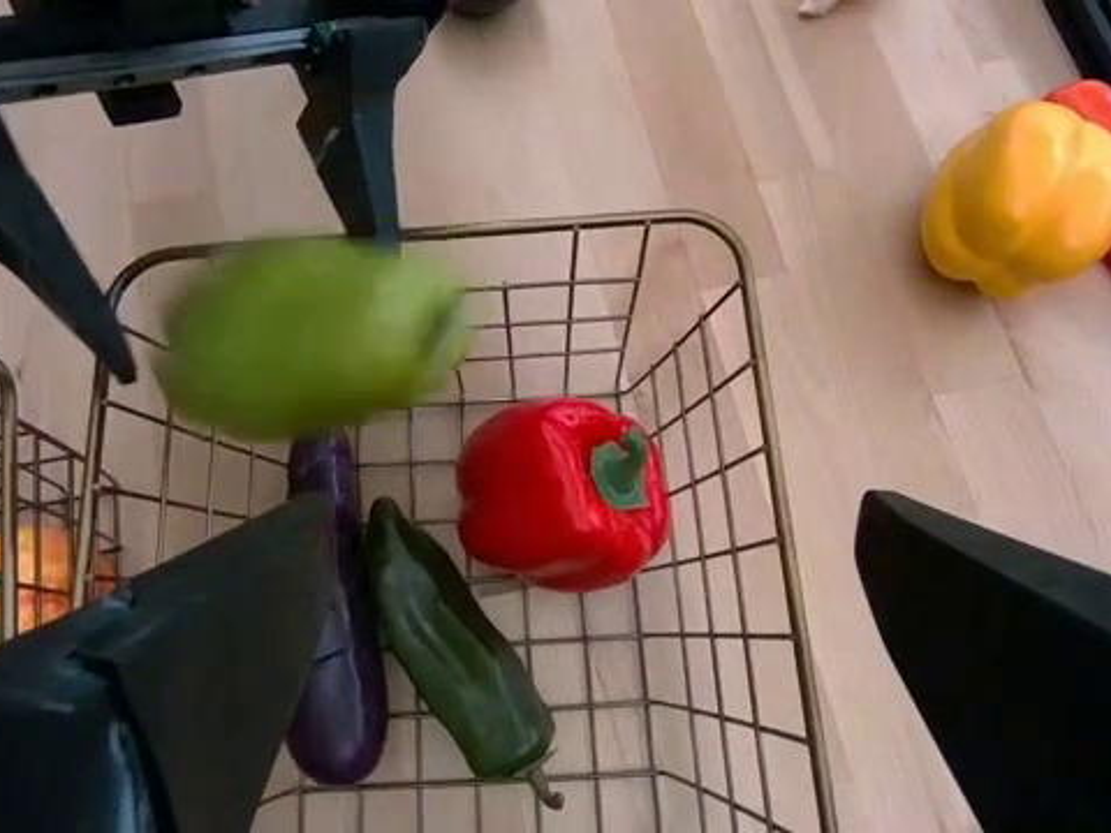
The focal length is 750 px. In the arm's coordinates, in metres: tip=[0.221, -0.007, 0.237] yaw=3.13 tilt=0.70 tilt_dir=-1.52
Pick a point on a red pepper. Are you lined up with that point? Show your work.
Red pepper: at (563, 517)
Where the gripper would land if lowered straight down: (570, 639)
Error right in the image ≈ -0.002 m
Error up in the image ≈ 0.039 m
Image right, in the arm's axes = (cos(yaw), sin(yaw)) = (cos(3.13), sin(3.13)) = (-1.000, 0.012)
Image up, in the arm's axes = (-sin(yaw), cos(yaw)) = (-0.012, -1.000)
Move = error right * image right + error up * image up = -0.002 * (-1.000, 0.012) + 0.039 * (-0.012, -1.000) = (0.002, -0.039) m
Target = tip + move = (0.221, -0.007) + (0.002, -0.039) = (0.223, -0.046) m
Length of the move = sqrt(0.002^2 + (-0.039)^2) = 0.039 m
Lined up (within 0.02 m)? 0.039 >= 0.02, so no
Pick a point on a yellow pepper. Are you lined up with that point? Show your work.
Yellow pepper: at (1026, 209)
Where the gripper would land if lowered straight down: (570, 639)
Error right in the image ≈ 0.197 m
Error up in the image ≈ 0.172 m
Image right, in the arm's axes = (cos(yaw), sin(yaw)) = (cos(3.13), sin(3.13)) = (-1.000, 0.012)
Image up, in the arm's axes = (-sin(yaw), cos(yaw)) = (-0.012, -1.000)
Move = error right * image right + error up * image up = 0.197 * (-1.000, 0.012) + 0.172 * (-0.012, -1.000) = (-0.199, -0.170) m
Target = tip + move = (0.221, -0.007) + (-0.199, -0.170) = (0.022, -0.177) m
Length of the move = sqrt((-0.199)^2 + (-0.170)^2) = 0.262 m
Lined up (within 0.02 m)? 0.262 >= 0.02, so no
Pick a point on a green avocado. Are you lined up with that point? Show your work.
Green avocado: at (318, 332)
Where the gripper would land if lowered straight down: (570, 639)
Error right in the image ≈ -0.066 m
Error up in the image ≈ 0.067 m
Image right, in the arm's axes = (cos(yaw), sin(yaw)) = (cos(3.13), sin(3.13)) = (-1.000, 0.012)
Image up, in the arm's axes = (-sin(yaw), cos(yaw)) = (-0.012, -1.000)
Move = error right * image right + error up * image up = -0.066 * (-1.000, 0.012) + 0.067 * (-0.012, -1.000) = (0.065, -0.068) m
Target = tip + move = (0.221, -0.007) + (0.065, -0.068) = (0.286, -0.075) m
Length of the move = sqrt(0.065^2 + (-0.068)^2) = 0.094 m
Lined up (within 0.02 m)? 0.094 >= 0.02, so no
